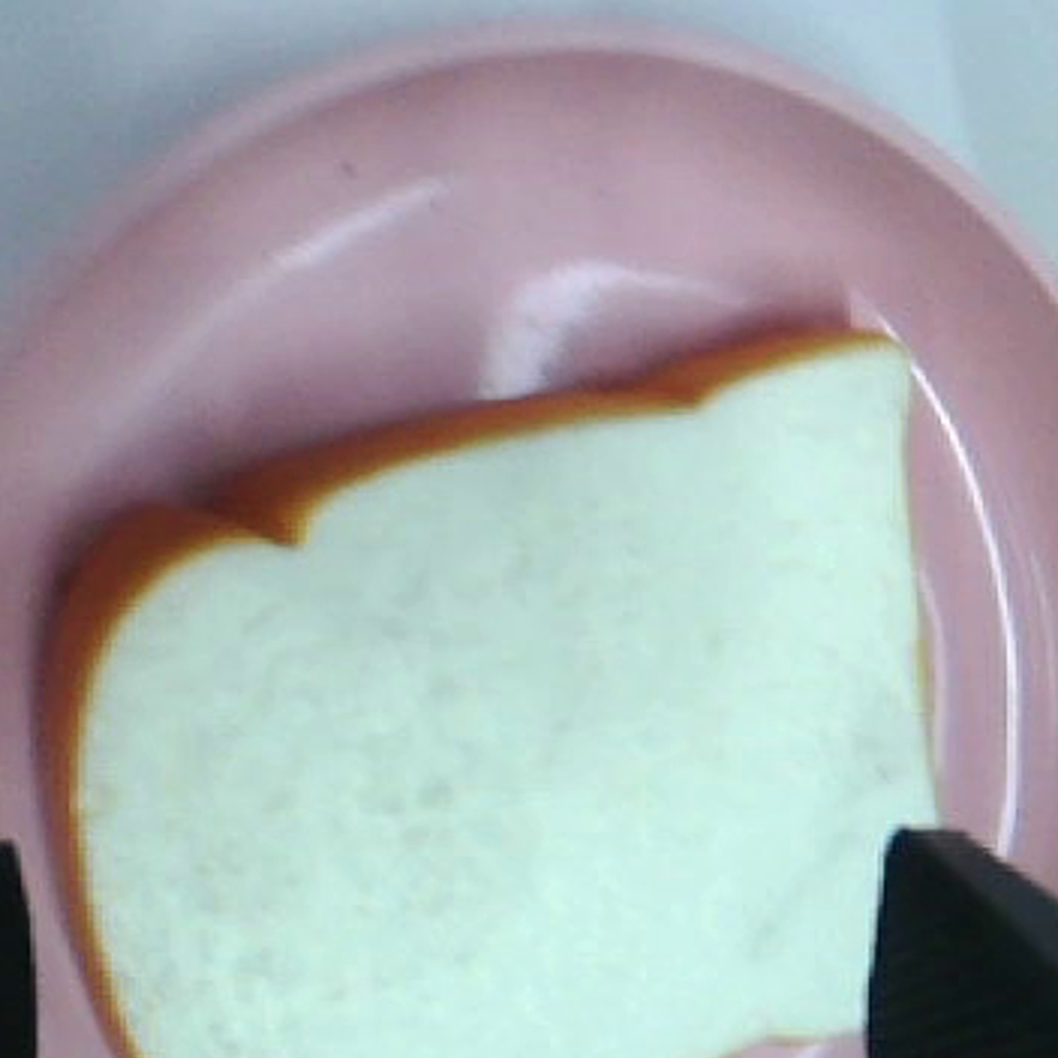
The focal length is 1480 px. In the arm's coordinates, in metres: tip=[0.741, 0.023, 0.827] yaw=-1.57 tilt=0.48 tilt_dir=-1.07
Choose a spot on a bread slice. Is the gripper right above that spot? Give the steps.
Bread slice: at (491, 752)
Where the gripper would land: (207, 732)
Gap right in the image ≈ 0.038 m
Gap up in the image ≈ -0.006 m
Image right, in the arm's axes = (cos(yaw), sin(yaw)) = (cos(-1.57), sin(-1.57)) = (0.001, -1.000)
Image up, in the arm's axes = (-sin(yaw), cos(yaw)) = (1.000, 0.001)
Move = gap right × image right + gap up × image up = 0.038 × (0.001, -1.000) + (-0.006) × (1.000, 0.001) = (-0.006, -0.038) m
New position = tip + move = (0.741, 0.023) + (-0.006, -0.038) = (0.735, -0.015) m
Distance to move = √((-0.006)² + (-0.038)²) = 0.038 m
Lined up (within 0.02 m)? 0.038 ≥ 0.02, so no
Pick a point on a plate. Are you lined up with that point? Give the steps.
Plate: at (497, 211)
Where the gripper would land: (207, 732)
Gap right in the image ≈ 0.046 m
Gap up in the image ≈ 0.066 m
Image right, in the arm's axes = (cos(yaw), sin(yaw)) = (cos(-1.57), sin(-1.57)) = (0.001, -1.000)
Image up, in the arm's axes = (-sin(yaw), cos(yaw)) = (1.000, 0.001)
Move = gap right × image right + gap up × image up = 0.046 × (0.001, -1.000) + 0.066 × (1.000, 0.001) = (0.066, -0.046) m
New position = tip + move = (0.741, 0.023) + (0.066, -0.046) = (0.807, -0.023) m
Distance to move = √(0.066² + (-0.046)²) = 0.080 m
Lined up (within 0.02 m)? 0.080 ≥ 0.02, so no
